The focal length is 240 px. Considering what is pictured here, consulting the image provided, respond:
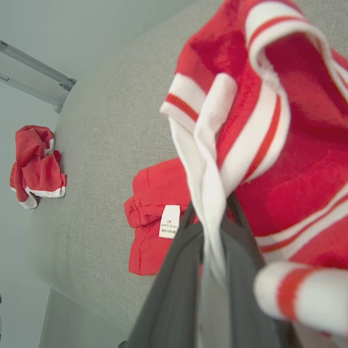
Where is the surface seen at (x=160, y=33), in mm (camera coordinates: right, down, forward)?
(-23, -239, 409)

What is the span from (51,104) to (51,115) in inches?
1.97

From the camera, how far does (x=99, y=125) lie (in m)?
0.43

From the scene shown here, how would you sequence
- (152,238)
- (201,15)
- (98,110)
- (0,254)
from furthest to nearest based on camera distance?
(0,254) → (98,110) → (201,15) → (152,238)

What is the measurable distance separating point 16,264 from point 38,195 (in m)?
0.63

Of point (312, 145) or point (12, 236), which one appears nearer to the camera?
point (312, 145)

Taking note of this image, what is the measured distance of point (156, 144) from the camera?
0.997 feet

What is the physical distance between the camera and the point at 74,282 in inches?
14.76

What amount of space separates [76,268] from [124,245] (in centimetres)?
12.5

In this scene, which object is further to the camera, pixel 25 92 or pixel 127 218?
pixel 25 92

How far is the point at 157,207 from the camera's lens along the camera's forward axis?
0.24 metres

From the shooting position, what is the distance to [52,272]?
1.405ft

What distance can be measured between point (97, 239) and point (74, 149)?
20.2cm

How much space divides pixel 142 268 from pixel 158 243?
0.135 feet

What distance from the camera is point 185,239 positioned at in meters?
0.08

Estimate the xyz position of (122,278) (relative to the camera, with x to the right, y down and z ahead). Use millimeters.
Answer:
(-61, 126, 296)

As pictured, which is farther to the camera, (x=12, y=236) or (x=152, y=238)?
(x=12, y=236)

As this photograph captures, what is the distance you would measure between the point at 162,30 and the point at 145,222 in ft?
1.09

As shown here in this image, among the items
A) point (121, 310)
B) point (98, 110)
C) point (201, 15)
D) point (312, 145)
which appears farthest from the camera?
point (98, 110)

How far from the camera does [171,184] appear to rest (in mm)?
236

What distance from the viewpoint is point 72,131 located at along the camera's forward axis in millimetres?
507

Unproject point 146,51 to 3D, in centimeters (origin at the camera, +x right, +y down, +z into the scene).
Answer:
(-4.7, -20.9, 41.2)

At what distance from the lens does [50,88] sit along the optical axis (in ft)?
3.59
